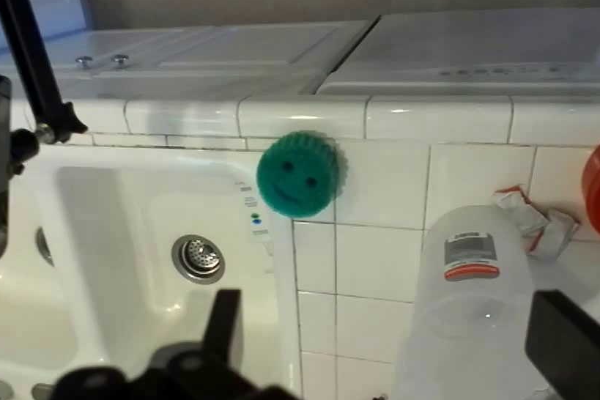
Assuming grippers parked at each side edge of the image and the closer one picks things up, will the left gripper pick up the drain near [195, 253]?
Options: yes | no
yes
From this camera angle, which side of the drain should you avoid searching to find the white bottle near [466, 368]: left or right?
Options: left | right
left
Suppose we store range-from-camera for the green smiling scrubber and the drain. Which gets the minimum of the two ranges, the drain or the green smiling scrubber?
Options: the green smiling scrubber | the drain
the green smiling scrubber
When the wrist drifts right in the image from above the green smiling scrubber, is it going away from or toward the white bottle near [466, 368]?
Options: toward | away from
toward
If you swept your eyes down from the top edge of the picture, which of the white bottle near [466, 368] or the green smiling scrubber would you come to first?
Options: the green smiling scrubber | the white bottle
the green smiling scrubber
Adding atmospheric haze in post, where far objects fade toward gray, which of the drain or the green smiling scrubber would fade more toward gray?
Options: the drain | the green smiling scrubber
the drain
